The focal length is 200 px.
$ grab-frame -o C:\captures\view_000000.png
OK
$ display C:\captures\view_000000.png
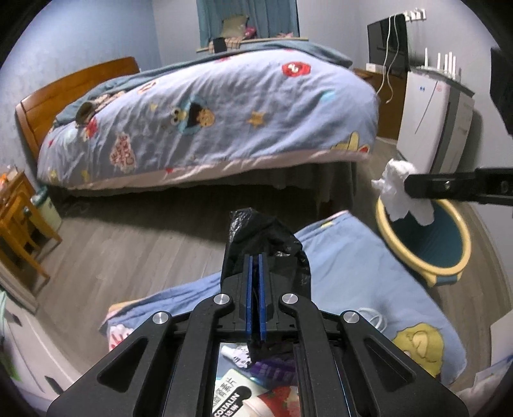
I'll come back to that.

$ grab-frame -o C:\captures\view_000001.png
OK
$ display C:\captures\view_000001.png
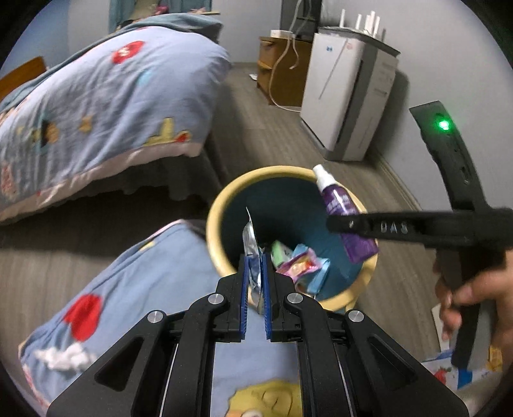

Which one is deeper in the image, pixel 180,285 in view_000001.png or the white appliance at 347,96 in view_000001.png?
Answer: the white appliance at 347,96 in view_000001.png
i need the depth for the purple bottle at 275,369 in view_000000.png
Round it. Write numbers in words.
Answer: eighteen centimetres
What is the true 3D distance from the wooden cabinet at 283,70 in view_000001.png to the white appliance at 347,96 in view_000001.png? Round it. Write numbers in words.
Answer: sixty-four centimetres
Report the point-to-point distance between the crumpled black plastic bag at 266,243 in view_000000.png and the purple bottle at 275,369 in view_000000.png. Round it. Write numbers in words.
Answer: sixteen centimetres
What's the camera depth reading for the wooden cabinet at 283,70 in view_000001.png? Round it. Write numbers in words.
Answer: one hundred two centimetres
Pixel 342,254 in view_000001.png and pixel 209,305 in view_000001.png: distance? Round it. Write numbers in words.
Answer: thirty-four centimetres
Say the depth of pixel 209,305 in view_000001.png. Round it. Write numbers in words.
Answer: seven centimetres
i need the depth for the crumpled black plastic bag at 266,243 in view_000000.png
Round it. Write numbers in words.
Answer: sixteen centimetres
